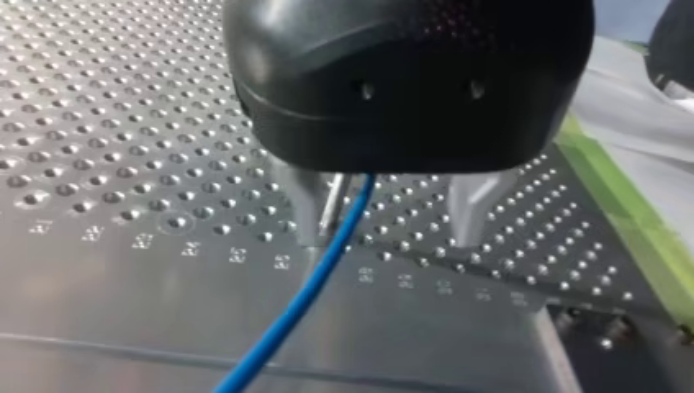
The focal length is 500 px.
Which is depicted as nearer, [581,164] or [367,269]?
[367,269]

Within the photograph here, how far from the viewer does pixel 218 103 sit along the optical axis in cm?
31.7

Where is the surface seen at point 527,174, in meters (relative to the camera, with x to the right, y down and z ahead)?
(0.124, -0.027, 0.354)

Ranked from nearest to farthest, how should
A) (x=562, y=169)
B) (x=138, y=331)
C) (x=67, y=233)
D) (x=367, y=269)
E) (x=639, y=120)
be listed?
(x=138, y=331) → (x=67, y=233) → (x=367, y=269) → (x=562, y=169) → (x=639, y=120)

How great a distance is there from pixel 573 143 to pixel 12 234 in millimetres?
395

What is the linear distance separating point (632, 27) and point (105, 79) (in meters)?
0.868

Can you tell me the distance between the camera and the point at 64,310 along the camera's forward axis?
179 mm

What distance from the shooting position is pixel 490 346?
0.723ft

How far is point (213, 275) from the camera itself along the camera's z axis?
0.687 feet

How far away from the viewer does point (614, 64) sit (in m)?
0.713

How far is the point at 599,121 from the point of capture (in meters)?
0.486

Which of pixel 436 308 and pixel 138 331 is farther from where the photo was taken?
pixel 436 308

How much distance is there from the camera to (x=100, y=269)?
0.646 ft

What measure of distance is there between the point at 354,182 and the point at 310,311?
0.102 meters

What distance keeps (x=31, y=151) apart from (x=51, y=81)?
0.072 meters

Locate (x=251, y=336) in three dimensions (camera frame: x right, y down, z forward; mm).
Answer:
(-39, 48, 191)

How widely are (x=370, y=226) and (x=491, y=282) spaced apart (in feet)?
0.223

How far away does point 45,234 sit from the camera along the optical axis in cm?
20.2

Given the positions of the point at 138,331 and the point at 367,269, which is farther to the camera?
the point at 367,269

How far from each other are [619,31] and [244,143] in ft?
2.665

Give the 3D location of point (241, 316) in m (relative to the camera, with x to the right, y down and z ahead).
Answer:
(-0.044, 0.041, 0.197)

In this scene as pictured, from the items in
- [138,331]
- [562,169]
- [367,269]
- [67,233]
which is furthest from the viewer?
[562,169]

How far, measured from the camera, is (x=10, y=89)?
0.272 m
